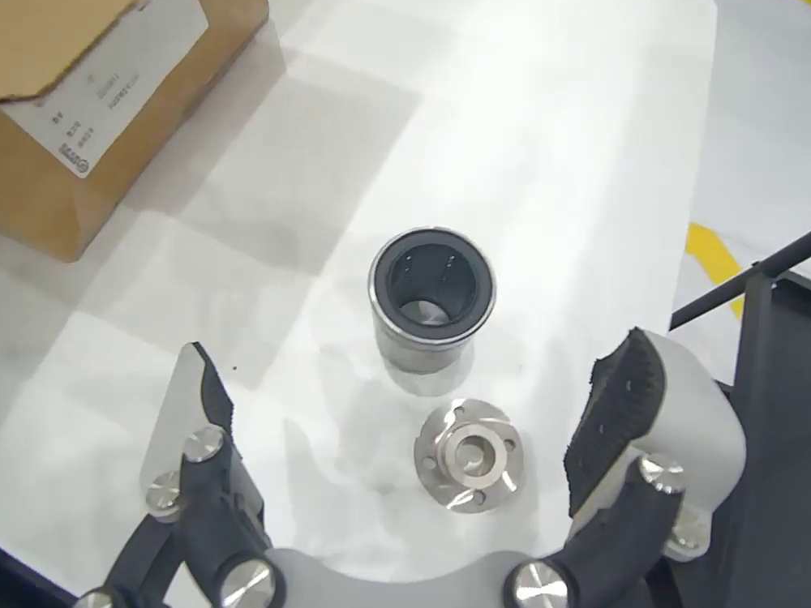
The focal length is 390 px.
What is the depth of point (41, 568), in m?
0.185
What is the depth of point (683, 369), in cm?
8.5
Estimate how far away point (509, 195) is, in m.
0.250
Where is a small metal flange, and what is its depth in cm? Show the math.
Pixel: (466, 448)
Edge pixels: (468, 399), (468, 512)
Size in the image = 512 - 399 = 113 px
Physical size ≈ 5.5 cm
Distance from the camera = focal length * physical size / size in the image = 390 * 5.5 / 113 = 19.0 cm
